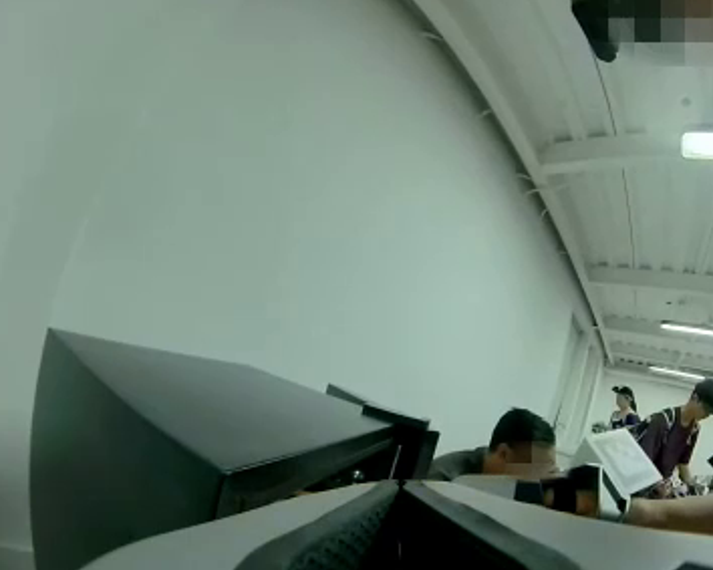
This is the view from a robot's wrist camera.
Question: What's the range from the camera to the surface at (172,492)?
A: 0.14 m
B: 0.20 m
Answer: A: 0.14 m

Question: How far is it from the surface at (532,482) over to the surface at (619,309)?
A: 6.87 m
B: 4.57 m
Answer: B: 4.57 m

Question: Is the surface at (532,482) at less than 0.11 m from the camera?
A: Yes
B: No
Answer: B: No

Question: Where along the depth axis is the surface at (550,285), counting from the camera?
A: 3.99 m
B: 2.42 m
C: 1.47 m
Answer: B: 2.42 m

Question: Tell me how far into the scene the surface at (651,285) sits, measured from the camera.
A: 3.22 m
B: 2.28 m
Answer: B: 2.28 m

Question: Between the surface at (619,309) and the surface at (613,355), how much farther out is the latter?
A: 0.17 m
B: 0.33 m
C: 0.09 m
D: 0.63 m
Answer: D: 0.63 m

